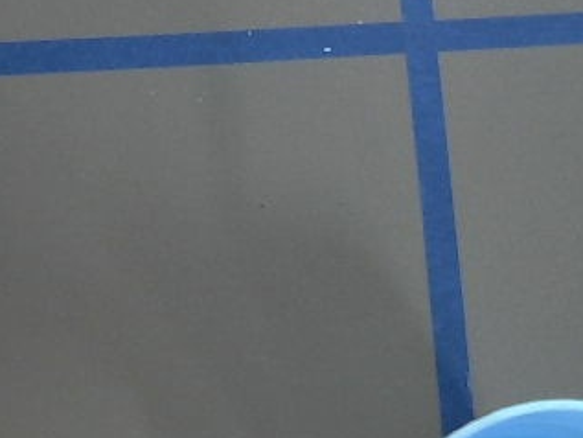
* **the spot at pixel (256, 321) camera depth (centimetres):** 25
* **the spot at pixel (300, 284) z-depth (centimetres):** 25
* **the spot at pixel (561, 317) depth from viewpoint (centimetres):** 26
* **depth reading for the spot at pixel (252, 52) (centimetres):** 25
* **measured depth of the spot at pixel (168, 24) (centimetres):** 25
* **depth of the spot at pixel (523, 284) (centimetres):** 26
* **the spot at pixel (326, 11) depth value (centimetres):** 26
